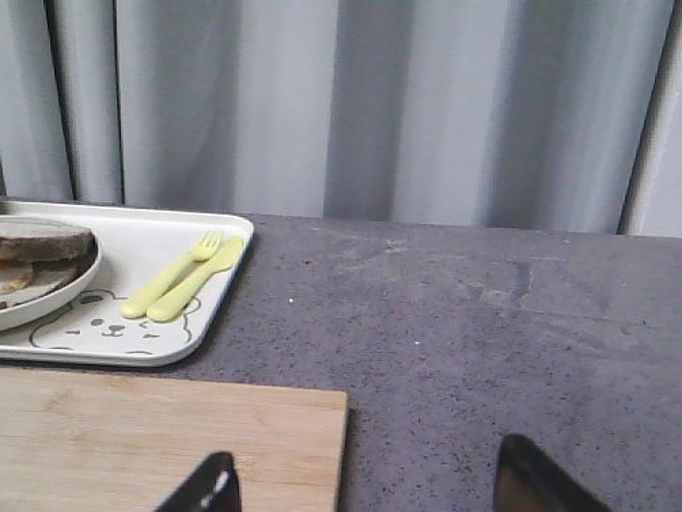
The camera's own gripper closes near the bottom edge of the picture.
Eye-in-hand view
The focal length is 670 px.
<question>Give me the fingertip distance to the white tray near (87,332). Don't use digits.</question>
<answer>Forty-four centimetres.</answer>
